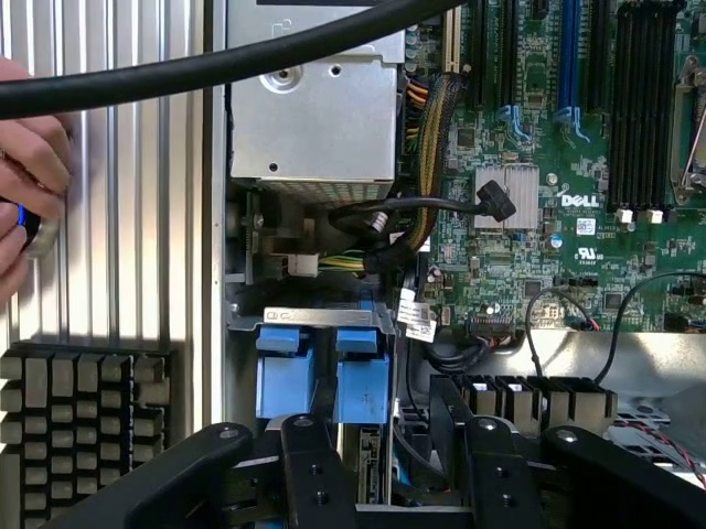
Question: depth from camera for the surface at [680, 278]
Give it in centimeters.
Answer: Around 31.0 centimeters

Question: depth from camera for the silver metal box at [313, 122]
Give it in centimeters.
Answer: Around 16.2 centimeters

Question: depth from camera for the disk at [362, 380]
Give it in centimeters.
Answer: Around 17.8 centimeters

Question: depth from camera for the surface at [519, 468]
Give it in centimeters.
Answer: Around 8.6 centimeters

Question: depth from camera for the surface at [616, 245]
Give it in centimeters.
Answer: Around 31.0 centimeters

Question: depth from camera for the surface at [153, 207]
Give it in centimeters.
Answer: Around 33.7 centimeters

